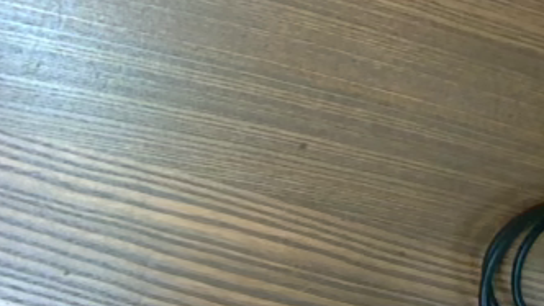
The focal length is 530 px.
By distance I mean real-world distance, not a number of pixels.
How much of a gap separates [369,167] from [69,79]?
16.3 centimetres

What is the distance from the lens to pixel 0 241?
0.30 metres

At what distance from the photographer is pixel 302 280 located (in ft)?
0.97

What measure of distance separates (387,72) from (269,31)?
0.07 metres

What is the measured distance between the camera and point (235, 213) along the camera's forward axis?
0.966 feet

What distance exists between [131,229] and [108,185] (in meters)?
0.03

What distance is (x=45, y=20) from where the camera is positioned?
0.29 metres

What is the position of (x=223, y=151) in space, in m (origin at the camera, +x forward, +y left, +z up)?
(0.294, 0.024, 0.001)

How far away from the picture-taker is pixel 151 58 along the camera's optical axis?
0.965 ft

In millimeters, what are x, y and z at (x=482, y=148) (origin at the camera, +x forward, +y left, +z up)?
(292, -121, 3)

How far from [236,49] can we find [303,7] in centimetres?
4.3

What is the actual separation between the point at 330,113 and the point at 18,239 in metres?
0.17

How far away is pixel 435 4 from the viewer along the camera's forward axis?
0.29 metres

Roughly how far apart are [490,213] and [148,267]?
7.58 inches

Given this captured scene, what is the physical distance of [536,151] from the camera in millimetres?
291

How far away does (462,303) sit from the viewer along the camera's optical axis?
293 millimetres

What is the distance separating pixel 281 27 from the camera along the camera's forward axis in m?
0.29

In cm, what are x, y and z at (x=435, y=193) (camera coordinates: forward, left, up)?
(29.3, -9.3, -2.3)
